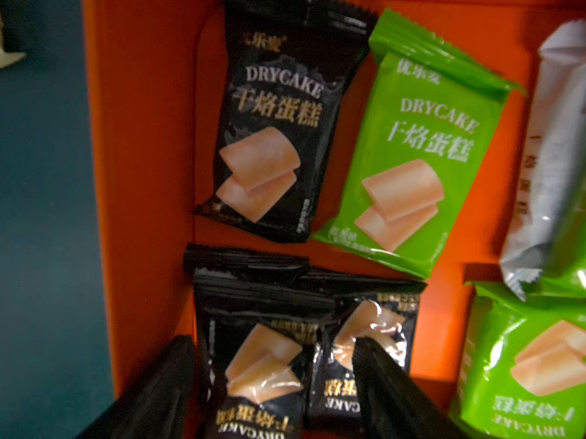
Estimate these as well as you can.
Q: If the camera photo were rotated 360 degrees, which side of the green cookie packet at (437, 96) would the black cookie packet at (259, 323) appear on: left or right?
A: Left.
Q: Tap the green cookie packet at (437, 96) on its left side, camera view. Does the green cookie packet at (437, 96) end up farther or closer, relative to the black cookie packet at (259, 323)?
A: Farther.
